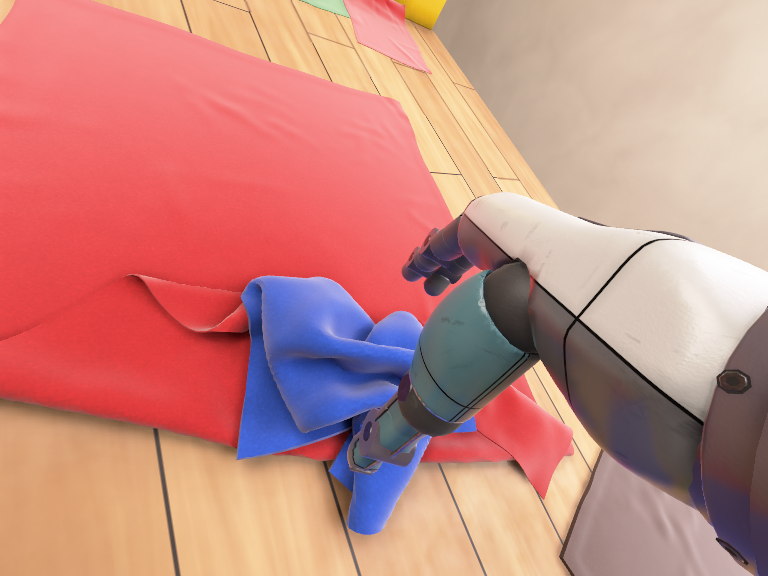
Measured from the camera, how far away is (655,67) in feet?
4.628

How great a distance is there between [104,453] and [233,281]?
14.3 centimetres

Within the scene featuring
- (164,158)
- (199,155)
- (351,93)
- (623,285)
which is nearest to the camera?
(623,285)

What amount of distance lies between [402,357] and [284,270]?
157mm

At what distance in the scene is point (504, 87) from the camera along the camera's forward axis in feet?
6.577

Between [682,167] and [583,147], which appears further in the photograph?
[583,147]

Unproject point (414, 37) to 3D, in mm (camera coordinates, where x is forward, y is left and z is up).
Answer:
(798, -83, 678)

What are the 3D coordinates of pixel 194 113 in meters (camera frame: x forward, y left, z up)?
(0.338, 0.217, 0.200)

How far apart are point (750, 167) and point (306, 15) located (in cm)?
181.1

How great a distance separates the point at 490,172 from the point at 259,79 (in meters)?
0.454

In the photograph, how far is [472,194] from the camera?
545mm

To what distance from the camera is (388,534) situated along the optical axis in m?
0.233

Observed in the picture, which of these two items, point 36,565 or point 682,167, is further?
point 682,167

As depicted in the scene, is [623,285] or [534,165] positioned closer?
[623,285]

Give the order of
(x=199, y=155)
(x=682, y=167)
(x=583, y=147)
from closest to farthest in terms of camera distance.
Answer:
(x=199, y=155) < (x=682, y=167) < (x=583, y=147)

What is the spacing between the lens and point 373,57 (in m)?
0.624

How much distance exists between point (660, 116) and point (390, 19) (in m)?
1.479

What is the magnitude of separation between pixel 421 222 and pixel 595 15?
2049 mm

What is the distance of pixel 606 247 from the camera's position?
73mm

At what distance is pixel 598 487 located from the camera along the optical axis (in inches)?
13.62

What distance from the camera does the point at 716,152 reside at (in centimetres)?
130.2

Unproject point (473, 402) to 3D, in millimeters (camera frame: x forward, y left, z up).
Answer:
(105, -32, -41)

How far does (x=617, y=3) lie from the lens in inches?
58.32
